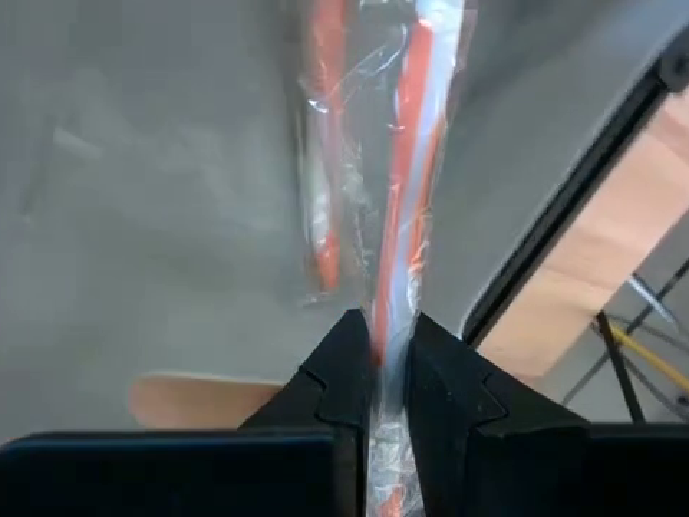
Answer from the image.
Prompt: Can you estimate how far the spot at (138, 147) is from the spot at (233, 174)? (Unit: m)
Response: Straight line: 0.031 m.

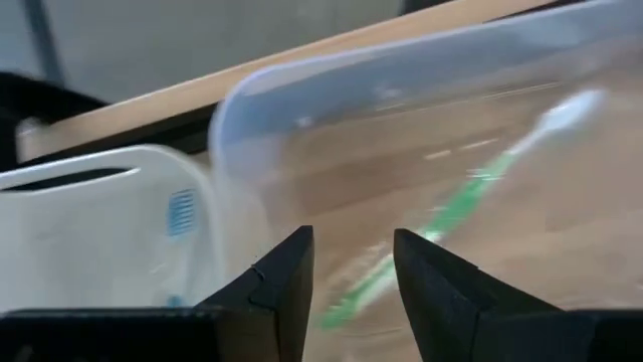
Prompt: Can you estimate how far the green toothbrush at (441, 226) is from the white bin at (100, 217)? (Unit: m)
Response: Straight line: 0.199 m.

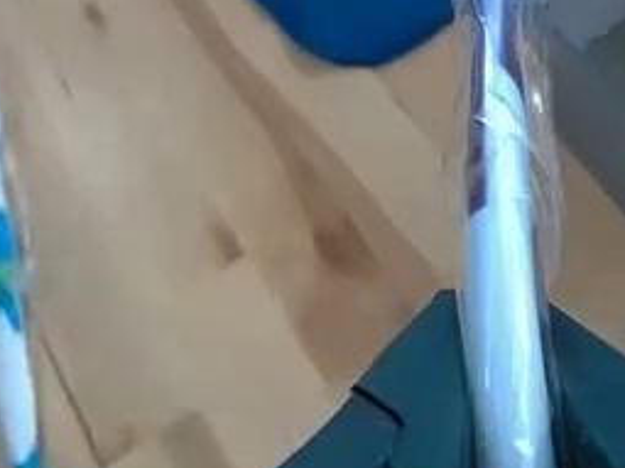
Prompt: Can you estimate how far the held toothbrush at (484, 180) is from the spot at (408, 253)? (Unit: m)
Response: Straight line: 0.228 m.

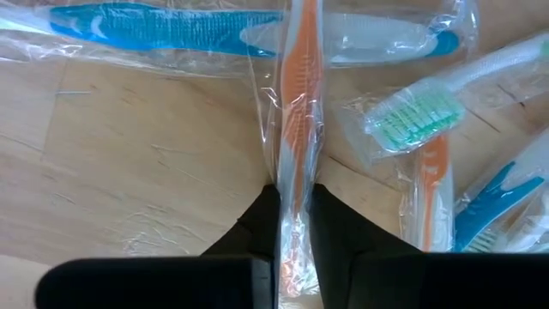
Prompt: Can you estimate how far the spot at (457, 189) is from the wrapped toothbrushes at (295, 112)? (Unit: m)
Response: Straight line: 0.081 m.

